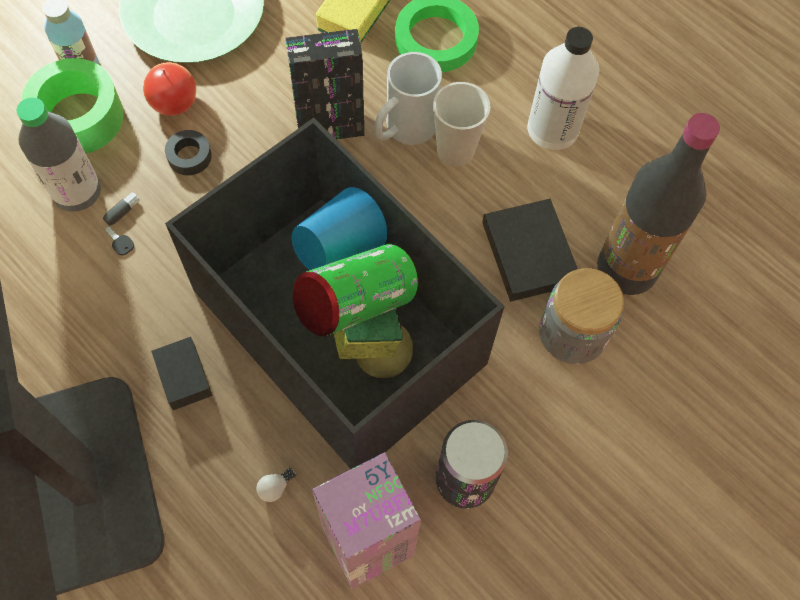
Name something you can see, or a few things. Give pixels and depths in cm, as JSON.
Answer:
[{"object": "bottle", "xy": [67, 32], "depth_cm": 120.1}, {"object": "box", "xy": [368, 519], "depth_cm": 85.0}]

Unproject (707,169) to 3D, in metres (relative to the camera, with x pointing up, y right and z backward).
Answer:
(0.168, 0.395, -1.236)

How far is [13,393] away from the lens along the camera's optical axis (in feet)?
2.684

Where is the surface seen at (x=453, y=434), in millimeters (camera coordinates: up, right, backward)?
(-134, 53, -961)

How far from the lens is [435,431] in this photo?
3.569 ft

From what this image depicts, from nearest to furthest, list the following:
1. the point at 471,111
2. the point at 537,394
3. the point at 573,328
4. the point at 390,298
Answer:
the point at 390,298 < the point at 573,328 < the point at 537,394 < the point at 471,111

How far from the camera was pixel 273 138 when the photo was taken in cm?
124.2

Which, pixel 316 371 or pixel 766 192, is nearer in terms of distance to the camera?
pixel 316 371

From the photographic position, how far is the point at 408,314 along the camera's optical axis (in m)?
1.142

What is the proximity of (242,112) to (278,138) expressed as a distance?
0.063 meters

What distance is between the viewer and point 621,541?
1042mm

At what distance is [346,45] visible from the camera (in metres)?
1.100

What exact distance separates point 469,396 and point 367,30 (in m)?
0.531

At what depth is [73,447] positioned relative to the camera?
0.980 metres

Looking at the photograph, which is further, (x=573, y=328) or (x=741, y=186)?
(x=741, y=186)

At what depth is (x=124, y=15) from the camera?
1.291 meters

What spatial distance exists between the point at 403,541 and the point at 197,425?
305mm

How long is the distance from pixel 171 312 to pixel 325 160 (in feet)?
0.847
